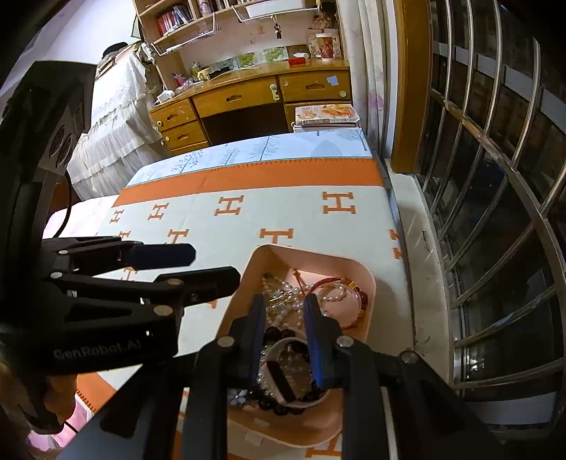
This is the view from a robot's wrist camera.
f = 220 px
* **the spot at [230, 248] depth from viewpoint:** 0.296 m.
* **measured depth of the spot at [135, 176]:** 0.541 m.
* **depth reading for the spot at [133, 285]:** 0.076 m.
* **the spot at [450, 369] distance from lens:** 0.375 m.
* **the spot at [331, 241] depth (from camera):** 0.270 m.
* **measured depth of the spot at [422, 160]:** 0.709 m.
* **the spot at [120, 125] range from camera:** 0.959 m.
